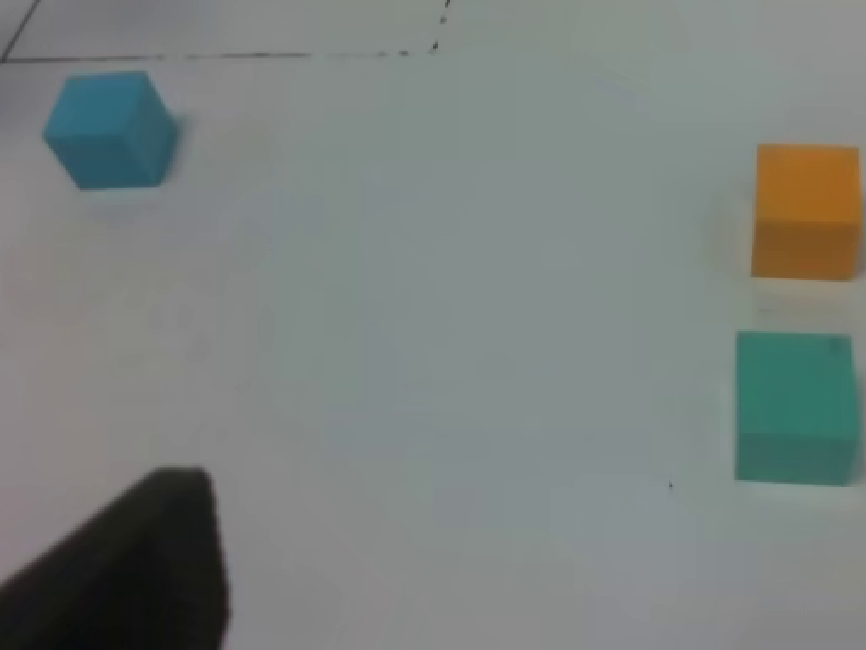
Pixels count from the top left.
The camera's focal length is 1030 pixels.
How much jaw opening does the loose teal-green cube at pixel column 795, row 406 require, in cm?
4.2
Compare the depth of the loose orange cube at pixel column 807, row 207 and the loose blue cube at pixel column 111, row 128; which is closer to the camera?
loose orange cube
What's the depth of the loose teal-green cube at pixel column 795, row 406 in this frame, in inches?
14.1
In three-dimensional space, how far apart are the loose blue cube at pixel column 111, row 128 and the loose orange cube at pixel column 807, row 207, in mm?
311
